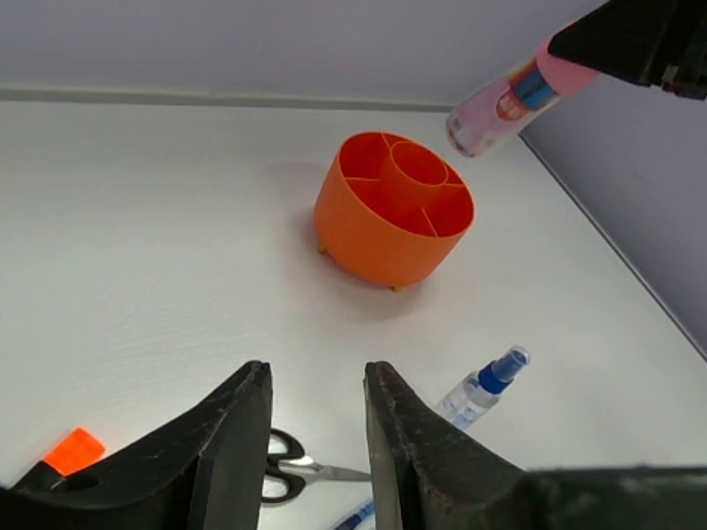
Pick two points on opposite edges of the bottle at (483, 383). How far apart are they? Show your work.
Real size: about 2.9 cm
Opposite edges: (473, 372), (498, 401)
Size in the image = sqrt((498 - 473)^2 + (401 - 372)^2) = 38 px
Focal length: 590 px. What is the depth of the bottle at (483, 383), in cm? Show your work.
Depth = focal length * real size / size in the image = 590 * 2.9 / 38 = 45.0 cm
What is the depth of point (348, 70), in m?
0.79
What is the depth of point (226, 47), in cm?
68.4
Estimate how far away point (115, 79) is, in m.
0.65
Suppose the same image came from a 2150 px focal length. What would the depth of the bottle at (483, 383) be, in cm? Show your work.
Depth = focal length * real size / size in the image = 2150 * 2.9 / 38 = 164.1 cm
